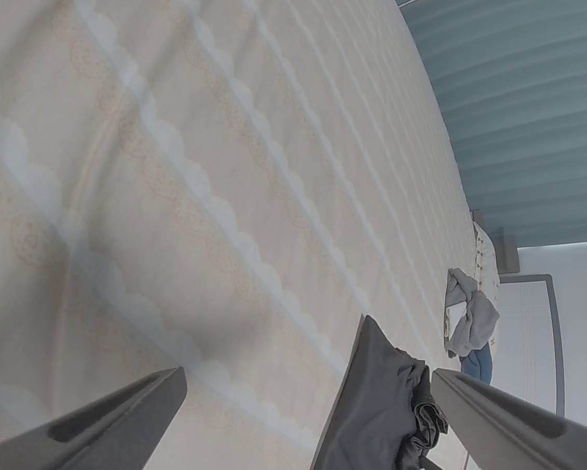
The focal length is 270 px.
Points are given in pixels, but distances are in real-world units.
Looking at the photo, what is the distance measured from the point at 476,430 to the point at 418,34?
62.41 inches

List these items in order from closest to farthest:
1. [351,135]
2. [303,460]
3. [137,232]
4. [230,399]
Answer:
[137,232], [230,399], [303,460], [351,135]

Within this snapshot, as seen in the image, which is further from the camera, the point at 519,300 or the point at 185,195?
the point at 519,300

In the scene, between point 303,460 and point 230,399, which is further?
point 303,460

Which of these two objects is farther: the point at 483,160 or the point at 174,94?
the point at 483,160

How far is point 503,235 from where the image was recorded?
155.6 cm

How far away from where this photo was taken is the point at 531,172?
119.8 cm

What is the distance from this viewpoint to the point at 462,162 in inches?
55.46

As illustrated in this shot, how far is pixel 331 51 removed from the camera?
1.005 feet

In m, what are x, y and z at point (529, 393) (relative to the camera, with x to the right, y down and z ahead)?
(1.134, 0.756, 0.876)

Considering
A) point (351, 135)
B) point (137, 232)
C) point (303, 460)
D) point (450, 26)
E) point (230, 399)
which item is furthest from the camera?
point (450, 26)

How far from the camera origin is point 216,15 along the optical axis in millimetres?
176

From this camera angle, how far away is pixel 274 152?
0.689ft

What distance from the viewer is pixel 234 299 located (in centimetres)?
16.5

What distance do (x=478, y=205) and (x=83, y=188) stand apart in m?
1.948

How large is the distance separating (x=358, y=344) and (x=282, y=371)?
4.28 inches

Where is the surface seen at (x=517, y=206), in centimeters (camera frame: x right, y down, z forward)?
(142.0, -19.4, 137.1)

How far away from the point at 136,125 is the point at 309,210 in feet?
0.492

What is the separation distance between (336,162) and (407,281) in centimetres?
23.2

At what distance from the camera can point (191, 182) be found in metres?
0.154

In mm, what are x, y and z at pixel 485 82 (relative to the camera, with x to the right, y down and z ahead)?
(965, -791, 1059)

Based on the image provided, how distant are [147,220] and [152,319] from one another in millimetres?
52

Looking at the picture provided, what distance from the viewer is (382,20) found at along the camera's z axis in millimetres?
568
